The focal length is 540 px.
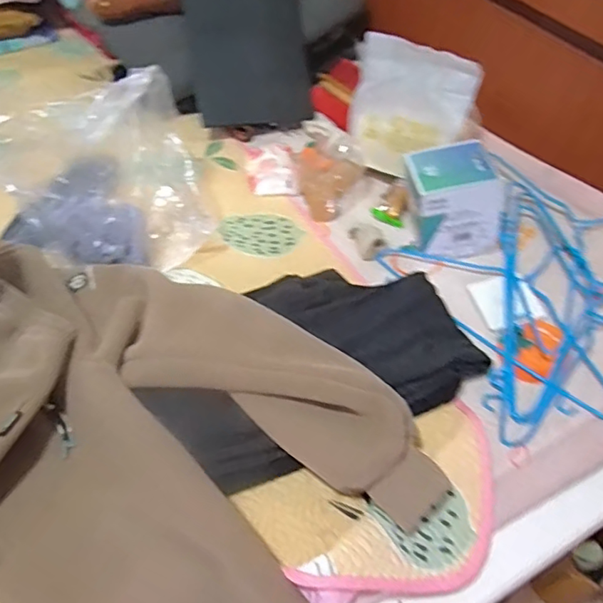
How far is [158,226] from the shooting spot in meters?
0.872

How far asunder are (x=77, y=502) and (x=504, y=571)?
495 millimetres

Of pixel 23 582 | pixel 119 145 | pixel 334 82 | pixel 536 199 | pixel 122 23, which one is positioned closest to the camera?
pixel 23 582

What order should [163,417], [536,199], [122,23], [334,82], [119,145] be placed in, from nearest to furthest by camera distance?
1. [163,417]
2. [119,145]
3. [536,199]
4. [122,23]
5. [334,82]

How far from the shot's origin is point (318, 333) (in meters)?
0.727

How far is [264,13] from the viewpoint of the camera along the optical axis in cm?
114.0

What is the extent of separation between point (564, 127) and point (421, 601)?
806 millimetres

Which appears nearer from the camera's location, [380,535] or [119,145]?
[380,535]

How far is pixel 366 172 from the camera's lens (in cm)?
106.8

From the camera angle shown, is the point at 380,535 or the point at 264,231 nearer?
the point at 380,535

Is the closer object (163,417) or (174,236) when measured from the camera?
(163,417)

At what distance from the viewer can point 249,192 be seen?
1.026 m

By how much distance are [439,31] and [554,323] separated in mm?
729

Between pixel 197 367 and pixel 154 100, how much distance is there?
18.73 inches

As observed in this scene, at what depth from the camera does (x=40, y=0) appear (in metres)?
1.356

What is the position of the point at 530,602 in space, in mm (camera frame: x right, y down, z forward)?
(490, 645, 1146)

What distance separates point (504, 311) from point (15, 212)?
0.834 m

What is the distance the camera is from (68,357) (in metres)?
0.703

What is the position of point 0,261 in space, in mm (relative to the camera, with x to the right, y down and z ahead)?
(-437, -57, 776)

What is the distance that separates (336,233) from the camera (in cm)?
98.7

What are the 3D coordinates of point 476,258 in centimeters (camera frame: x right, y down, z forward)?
(29.7, -7.3, 90.8)

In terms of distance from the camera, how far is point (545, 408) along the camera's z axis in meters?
0.719

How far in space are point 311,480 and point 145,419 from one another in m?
0.217
